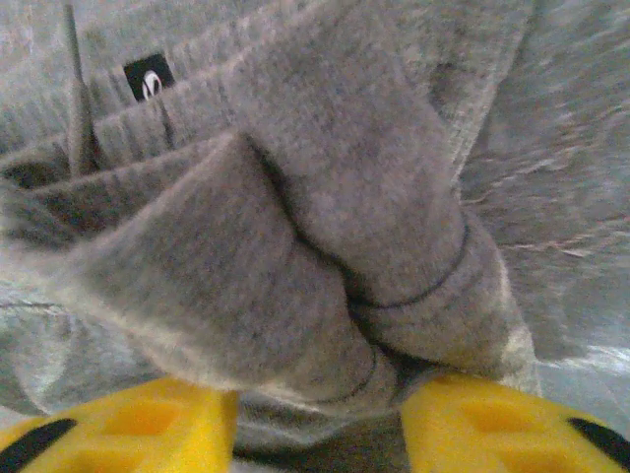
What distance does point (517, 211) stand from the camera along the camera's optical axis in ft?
0.273

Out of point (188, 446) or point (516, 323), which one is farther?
point (516, 323)

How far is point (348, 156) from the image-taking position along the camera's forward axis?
6.6cm

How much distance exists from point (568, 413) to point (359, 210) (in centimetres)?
5.0

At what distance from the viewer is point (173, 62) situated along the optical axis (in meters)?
0.110

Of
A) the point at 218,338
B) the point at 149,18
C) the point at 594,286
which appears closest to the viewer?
the point at 218,338

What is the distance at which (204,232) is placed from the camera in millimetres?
60

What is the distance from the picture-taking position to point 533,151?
0.078 m

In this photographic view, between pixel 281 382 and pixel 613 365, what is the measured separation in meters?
0.075

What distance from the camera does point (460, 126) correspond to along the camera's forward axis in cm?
8.1

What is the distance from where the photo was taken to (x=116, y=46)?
120 millimetres

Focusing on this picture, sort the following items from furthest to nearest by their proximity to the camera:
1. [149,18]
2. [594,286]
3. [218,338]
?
[149,18] → [594,286] → [218,338]

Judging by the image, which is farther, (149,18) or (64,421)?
(149,18)

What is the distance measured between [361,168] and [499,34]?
0.127 ft

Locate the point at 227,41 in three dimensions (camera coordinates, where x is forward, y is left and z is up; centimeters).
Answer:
(10.0, 2.4, 5.0)

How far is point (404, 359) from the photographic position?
0.282ft

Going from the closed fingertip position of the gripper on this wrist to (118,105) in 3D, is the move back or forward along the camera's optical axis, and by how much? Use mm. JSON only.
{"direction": "forward", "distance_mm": 28}

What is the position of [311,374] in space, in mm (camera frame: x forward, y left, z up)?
(71, 1, -26)

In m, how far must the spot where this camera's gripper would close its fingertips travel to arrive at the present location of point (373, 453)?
0.059

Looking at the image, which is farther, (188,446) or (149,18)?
(149,18)

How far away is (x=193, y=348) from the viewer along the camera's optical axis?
0.200 feet

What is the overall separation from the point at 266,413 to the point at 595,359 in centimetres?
9.3

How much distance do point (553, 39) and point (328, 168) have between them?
48 mm

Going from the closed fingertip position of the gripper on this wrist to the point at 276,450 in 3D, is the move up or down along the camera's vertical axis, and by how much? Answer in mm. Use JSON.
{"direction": "down", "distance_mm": 48}

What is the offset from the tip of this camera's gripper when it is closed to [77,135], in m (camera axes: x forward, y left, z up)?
(0.024, 0.075, 0.065)

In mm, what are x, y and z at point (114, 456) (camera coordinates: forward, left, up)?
(57, 31, -34)

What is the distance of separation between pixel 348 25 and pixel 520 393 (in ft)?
0.243
